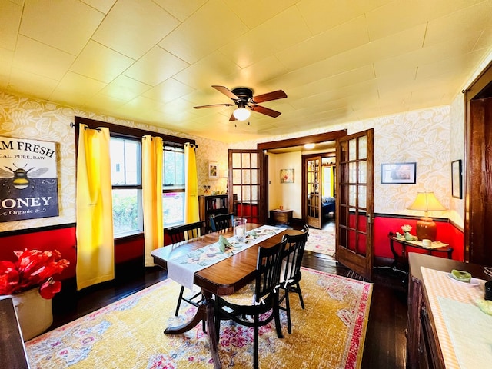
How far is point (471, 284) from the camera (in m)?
1.18
